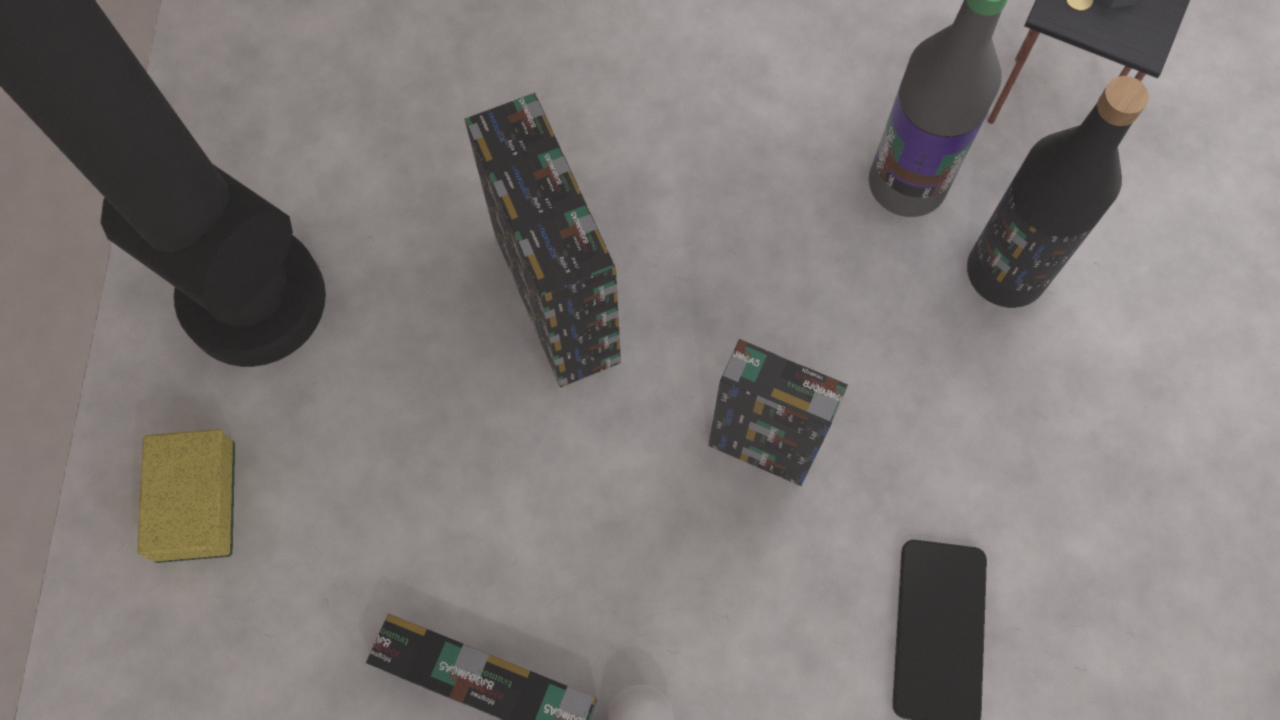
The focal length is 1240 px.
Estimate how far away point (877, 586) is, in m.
1.049
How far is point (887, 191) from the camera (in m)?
1.142
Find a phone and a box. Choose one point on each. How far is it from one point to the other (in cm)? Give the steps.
Phone: at (940, 632), depth ≈ 102.8 cm
Box: at (773, 412), depth ≈ 93.4 cm
Gap in the image plane ≈ 23.9 cm
Depth gap = 102.8 - 93.4 = 9.4 cm
Distance = √(gap in the image plane² + depth gap²) = √(23.9² + 9.4²) = 25.7 cm
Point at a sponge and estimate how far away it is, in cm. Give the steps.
Pixel: (186, 496)
Opposite edges: (184, 560), (187, 432)
Span in pixels = √((187 - 184)² + (560 - 432)²) = 128 px
Physical span ≈ 10.8 cm
Distance from the camera = focal length · physical span / span in pixels = 1240 · 10.8 / 128 = 104.6 cm
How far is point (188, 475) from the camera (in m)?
1.043
